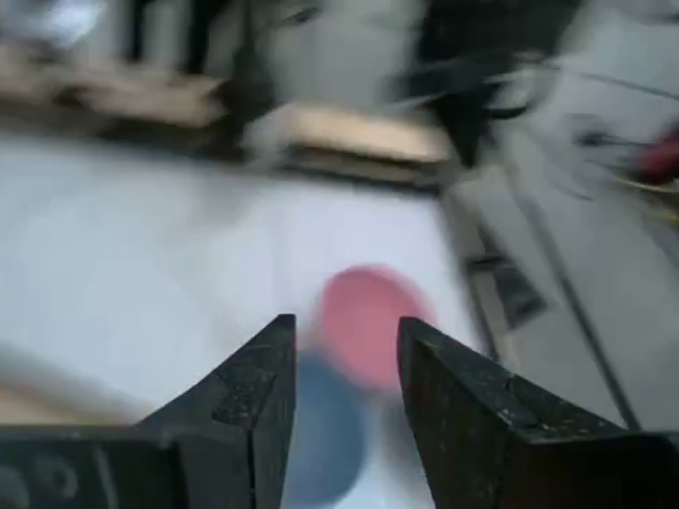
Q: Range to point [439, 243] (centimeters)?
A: 78.0 centimetres from the camera.
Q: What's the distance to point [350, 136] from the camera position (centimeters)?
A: It's 83.7 centimetres away.
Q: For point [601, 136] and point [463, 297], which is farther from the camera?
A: Point [601, 136] is more distant.
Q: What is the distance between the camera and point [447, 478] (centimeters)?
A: Around 7.9 centimetres.
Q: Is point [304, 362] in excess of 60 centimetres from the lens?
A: No
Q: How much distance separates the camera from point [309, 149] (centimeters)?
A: 78.1 centimetres or so.
